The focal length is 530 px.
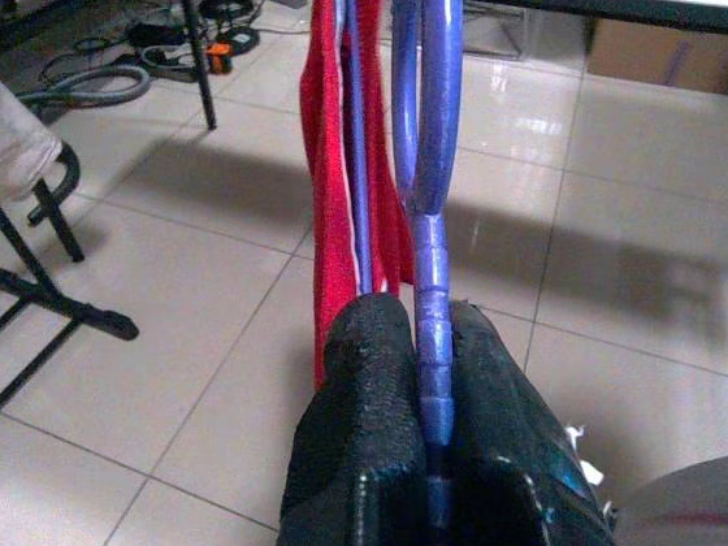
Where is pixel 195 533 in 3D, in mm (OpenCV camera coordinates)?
(-255, 396, 793)

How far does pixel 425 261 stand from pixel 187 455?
90.1 centimetres

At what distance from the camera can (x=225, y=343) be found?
39.64 inches

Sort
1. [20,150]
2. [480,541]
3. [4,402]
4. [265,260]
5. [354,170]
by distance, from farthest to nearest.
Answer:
1. [265,260]
2. [4,402]
3. [20,150]
4. [354,170]
5. [480,541]

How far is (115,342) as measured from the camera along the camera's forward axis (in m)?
1.007

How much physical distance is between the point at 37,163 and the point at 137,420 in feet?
1.462

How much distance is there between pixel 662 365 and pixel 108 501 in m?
1.024

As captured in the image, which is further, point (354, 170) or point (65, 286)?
point (65, 286)

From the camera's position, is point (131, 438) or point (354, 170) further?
point (131, 438)

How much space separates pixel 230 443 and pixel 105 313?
372 mm

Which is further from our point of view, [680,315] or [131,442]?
[680,315]

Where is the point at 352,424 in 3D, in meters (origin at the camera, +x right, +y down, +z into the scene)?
(-0.001, 0.018, 0.061)

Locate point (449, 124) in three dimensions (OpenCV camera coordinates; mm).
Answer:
(12, -20, 73)

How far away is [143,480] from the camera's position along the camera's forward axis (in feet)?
2.763

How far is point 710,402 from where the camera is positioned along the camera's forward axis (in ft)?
3.189

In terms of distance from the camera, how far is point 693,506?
16.62 inches

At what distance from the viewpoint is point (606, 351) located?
41.23 inches

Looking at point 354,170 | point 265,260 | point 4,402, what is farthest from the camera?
point 265,260

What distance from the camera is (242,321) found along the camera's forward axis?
1.039 metres

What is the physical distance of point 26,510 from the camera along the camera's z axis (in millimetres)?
810

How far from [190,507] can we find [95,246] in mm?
641

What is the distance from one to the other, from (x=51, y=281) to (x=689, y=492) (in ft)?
3.466

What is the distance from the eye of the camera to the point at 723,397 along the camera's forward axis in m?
0.979
